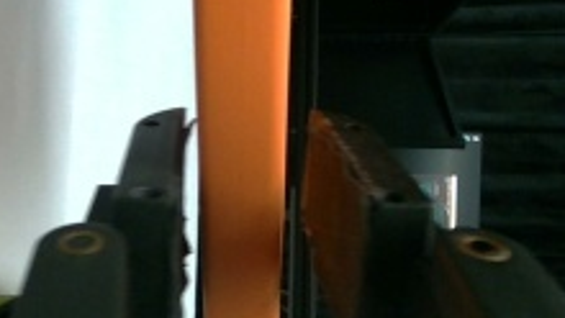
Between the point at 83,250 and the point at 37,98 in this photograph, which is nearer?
the point at 83,250

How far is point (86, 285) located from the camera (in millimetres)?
59

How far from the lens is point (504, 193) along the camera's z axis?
2210 millimetres

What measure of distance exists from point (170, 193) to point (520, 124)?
7.474ft

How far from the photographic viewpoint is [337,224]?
92 millimetres

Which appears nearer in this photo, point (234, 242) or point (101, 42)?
point (234, 242)

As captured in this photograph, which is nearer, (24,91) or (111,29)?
(24,91)

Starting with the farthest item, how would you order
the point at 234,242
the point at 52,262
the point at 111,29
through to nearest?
1. the point at 111,29
2. the point at 234,242
3. the point at 52,262

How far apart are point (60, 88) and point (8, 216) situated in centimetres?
5.4

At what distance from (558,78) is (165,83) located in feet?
6.96

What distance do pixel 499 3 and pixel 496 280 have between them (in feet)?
7.46

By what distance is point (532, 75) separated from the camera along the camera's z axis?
2162 millimetres

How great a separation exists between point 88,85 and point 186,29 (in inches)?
7.43

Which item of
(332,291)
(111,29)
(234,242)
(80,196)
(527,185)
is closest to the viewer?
(332,291)

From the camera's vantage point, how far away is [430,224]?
81 mm

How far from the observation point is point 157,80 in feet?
1.05

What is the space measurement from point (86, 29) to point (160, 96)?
0.12 meters

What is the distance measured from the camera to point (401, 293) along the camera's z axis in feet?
0.27

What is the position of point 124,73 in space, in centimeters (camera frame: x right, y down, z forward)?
(-7.6, -4.1, 25.9)

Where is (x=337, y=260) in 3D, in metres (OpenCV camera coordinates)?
(0.008, 0.016, 0.092)

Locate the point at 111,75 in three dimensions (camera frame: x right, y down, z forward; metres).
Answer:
(-0.077, -0.037, 0.240)

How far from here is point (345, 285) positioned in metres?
0.09

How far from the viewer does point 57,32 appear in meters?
0.19
